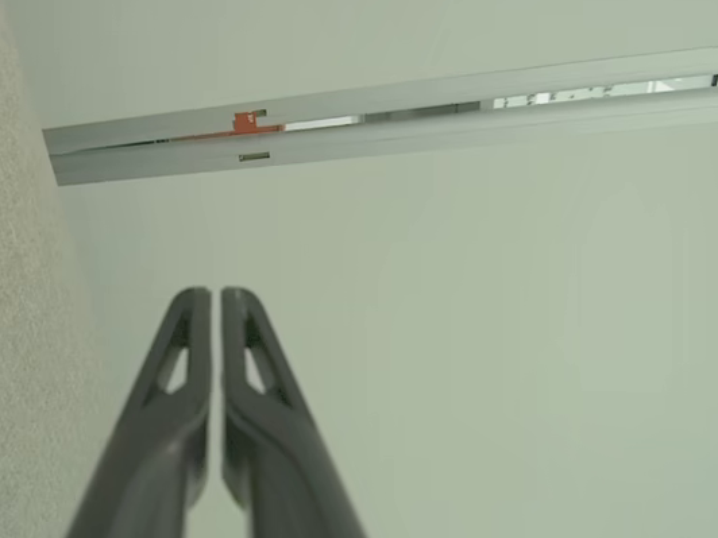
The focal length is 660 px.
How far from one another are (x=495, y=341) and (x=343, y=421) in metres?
0.244

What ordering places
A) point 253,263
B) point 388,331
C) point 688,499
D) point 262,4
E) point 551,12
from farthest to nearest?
1. point 688,499
2. point 388,331
3. point 253,263
4. point 551,12
5. point 262,4

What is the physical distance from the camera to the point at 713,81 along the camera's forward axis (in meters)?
0.860

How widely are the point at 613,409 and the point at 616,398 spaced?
2.2cm

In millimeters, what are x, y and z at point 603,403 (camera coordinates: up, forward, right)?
(-202, 1097, 360)

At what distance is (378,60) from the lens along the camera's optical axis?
2.405ft

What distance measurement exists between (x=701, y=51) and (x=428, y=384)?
0.521 m

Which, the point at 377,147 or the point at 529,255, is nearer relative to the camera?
the point at 377,147

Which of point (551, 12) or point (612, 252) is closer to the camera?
point (551, 12)

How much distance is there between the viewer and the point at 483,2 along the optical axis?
729mm

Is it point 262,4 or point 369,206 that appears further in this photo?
point 369,206

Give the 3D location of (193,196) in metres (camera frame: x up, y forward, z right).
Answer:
(0.090, 0.770, -0.193)

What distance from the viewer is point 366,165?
797 mm

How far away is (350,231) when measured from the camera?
840 millimetres

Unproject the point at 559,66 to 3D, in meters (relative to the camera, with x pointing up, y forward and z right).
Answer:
(0.223, 0.789, 0.214)

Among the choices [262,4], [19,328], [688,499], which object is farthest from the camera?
[688,499]

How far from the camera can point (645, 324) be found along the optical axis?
3.384 feet

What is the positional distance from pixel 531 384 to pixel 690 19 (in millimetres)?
513

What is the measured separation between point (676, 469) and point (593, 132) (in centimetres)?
65.5

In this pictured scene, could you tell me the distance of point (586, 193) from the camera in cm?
89.2

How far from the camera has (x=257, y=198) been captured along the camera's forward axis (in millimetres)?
789

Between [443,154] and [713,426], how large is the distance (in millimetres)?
690

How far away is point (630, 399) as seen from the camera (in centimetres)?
110.5
